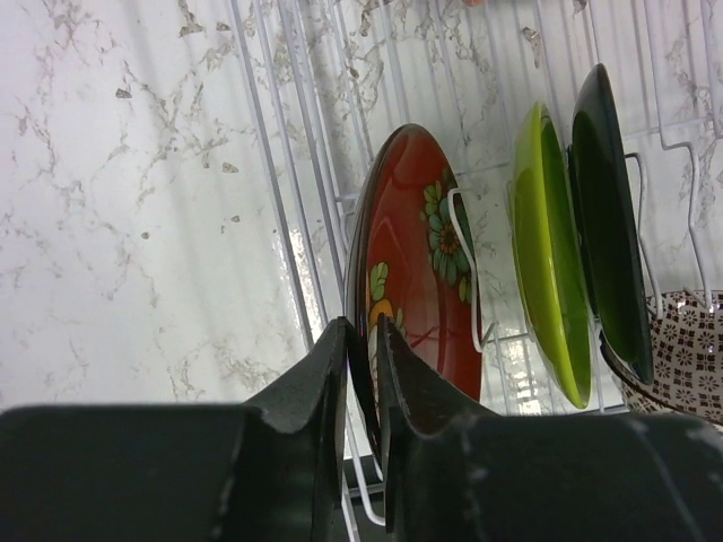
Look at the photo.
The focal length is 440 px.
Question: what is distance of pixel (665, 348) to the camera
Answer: 26.7 cm

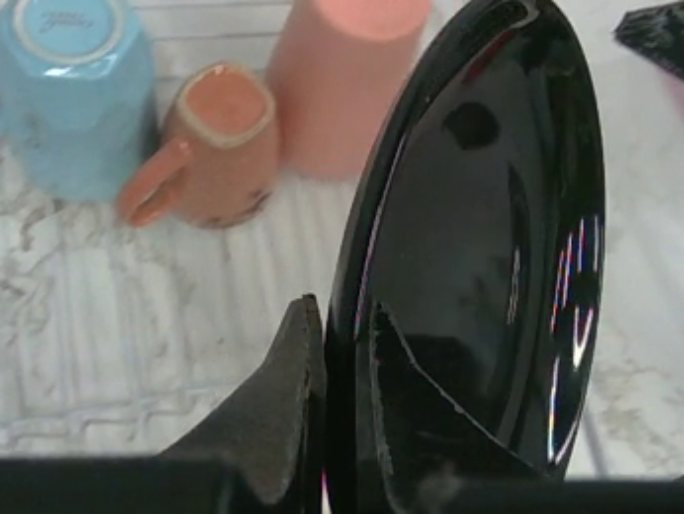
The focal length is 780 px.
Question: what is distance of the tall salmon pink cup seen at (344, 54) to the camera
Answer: 36.7 cm

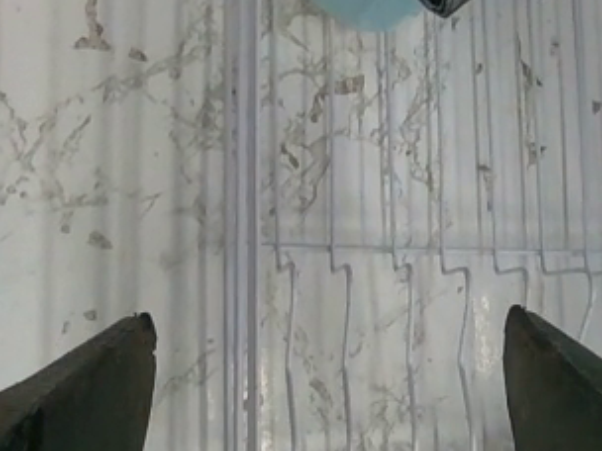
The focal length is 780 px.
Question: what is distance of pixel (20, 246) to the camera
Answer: 34.3 cm

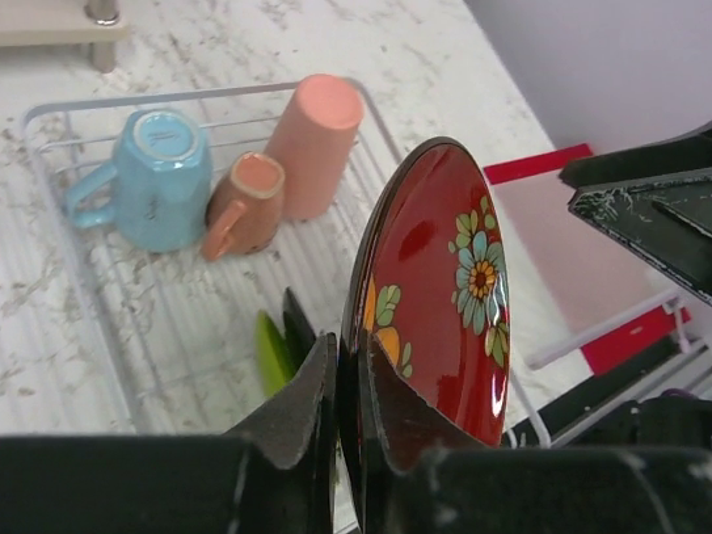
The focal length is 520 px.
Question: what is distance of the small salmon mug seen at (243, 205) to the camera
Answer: 42.7 cm

